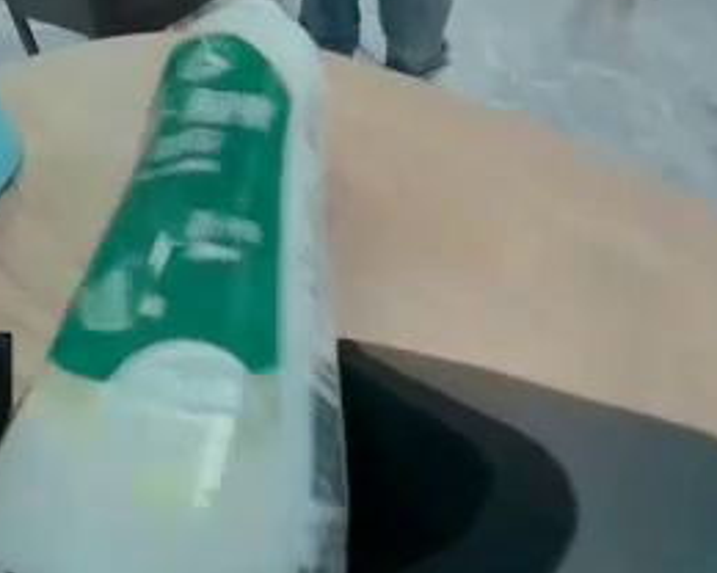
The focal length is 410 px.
- the point at column 428, row 163 depth from viewpoint (cm): 16.0
- depth reading for the point at column 39, row 42 (cm): 85.3
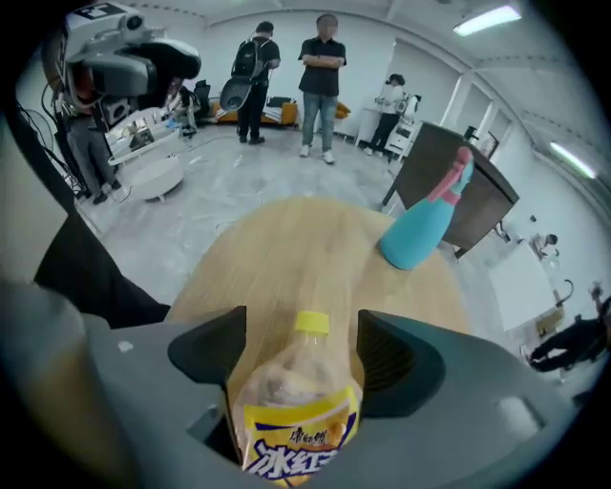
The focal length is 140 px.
- the point at column 341, row 168 depth from viewpoint (cm): 148.9
- depth reading for the point at column 297, row 139 (cm): 197.0
